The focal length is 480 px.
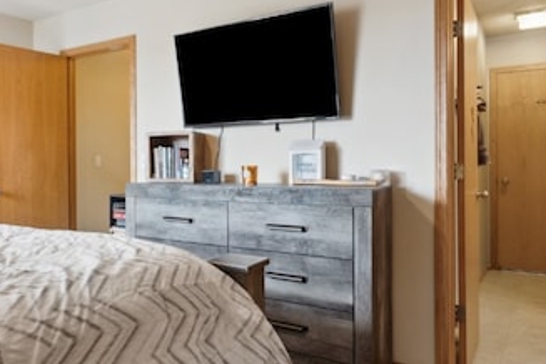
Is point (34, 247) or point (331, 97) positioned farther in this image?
point (331, 97)

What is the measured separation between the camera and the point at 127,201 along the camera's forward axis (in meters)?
3.04

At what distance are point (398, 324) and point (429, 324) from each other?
0.16 m

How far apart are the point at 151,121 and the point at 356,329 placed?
2070 mm

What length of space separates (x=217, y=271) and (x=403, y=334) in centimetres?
165

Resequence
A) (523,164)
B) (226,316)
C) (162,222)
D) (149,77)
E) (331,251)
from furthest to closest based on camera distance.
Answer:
(523,164) > (149,77) > (162,222) > (331,251) > (226,316)

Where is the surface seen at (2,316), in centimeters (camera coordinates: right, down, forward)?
(-53, 27, 89)

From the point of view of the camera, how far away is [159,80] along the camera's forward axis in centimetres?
349

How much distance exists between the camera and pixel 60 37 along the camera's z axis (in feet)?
13.0

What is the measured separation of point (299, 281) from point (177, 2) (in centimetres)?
216

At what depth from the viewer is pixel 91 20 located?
380 cm

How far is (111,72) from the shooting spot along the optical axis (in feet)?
16.9

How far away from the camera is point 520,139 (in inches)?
218

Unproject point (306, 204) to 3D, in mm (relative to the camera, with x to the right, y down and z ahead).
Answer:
(145, 108, 2484)

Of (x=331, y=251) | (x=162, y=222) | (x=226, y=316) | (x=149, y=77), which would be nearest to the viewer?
(x=226, y=316)

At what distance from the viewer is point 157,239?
9.64 feet

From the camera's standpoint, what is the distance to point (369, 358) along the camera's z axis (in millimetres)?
2410

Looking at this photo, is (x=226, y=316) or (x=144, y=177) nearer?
(x=226, y=316)

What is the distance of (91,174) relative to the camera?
16.2 feet

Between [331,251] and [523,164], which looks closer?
[331,251]

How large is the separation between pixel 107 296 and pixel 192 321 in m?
0.27

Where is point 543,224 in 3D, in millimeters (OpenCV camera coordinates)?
(2611, 405, 5475)

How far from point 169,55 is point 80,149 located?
1875 mm
